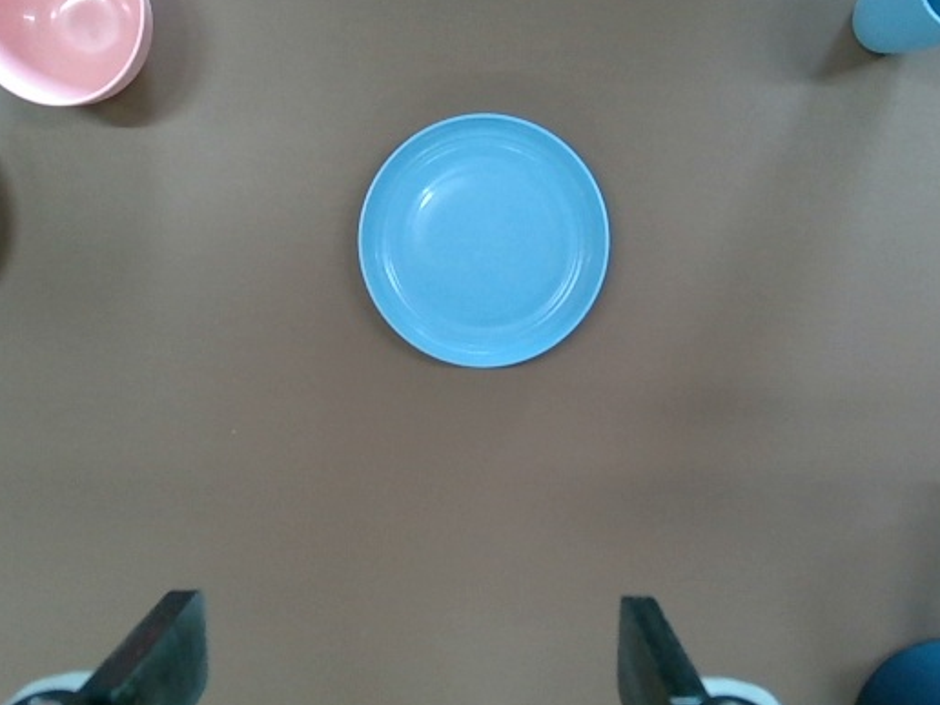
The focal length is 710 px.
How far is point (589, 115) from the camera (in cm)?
56.5
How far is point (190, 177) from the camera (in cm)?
57.7
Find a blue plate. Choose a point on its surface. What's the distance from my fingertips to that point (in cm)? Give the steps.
Where the fingertips would meet: at (419, 613), depth: about 16.4 cm
Blue plate: at (483, 221), depth: about 57.5 cm
Forward = object depth - fingertip depth = 57.5 - 16.4 = 41.1 cm
Right of the fingertips: about 2.5 cm
Down from the fingertips: about -17.0 cm
Distance = sqrt(forward^2 + right^2 + down^2) = sqrt(41.1^2 + 2.5^2 + (-17.0)^2) = 44.5 cm
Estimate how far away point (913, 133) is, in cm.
56.2
